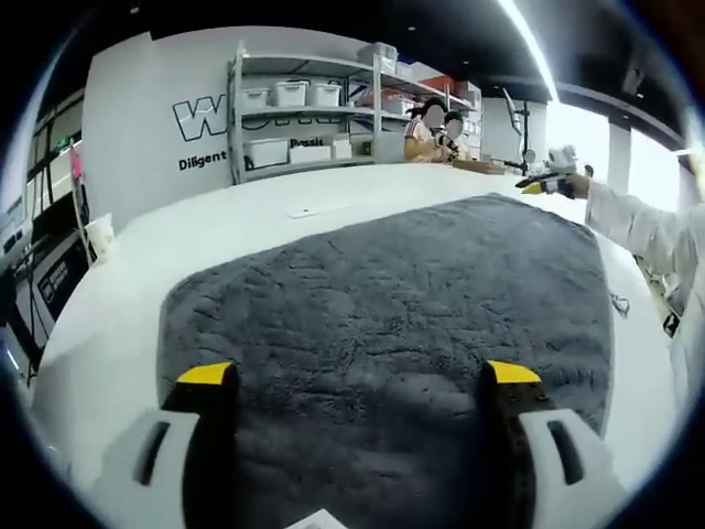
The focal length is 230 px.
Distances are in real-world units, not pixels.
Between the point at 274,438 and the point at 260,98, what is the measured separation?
7.699ft

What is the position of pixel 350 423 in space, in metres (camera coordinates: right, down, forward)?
(-0.003, 0.072, 0.088)

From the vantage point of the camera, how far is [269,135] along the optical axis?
2181 millimetres

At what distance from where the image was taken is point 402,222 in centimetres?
31.9

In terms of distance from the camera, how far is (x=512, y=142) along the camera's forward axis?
3.79 m

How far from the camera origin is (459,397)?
9.6cm

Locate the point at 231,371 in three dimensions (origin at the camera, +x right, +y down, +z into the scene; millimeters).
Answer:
(-64, 55, 97)

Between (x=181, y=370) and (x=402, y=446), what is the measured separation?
0.430ft

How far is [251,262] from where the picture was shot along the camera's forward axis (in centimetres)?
21.8

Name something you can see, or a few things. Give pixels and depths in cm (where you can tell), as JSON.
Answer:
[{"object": "grey towel", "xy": [407, 298], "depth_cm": 17.1}, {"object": "white table", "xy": [133, 277]}]

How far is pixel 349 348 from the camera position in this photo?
13.0cm

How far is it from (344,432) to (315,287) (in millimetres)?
118

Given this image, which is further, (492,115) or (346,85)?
(492,115)

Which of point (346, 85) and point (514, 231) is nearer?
point (514, 231)

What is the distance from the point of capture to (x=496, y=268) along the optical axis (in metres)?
0.21

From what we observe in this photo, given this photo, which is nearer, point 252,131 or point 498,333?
point 498,333

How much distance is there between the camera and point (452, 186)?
24.33 inches

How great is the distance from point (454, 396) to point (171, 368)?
0.17m
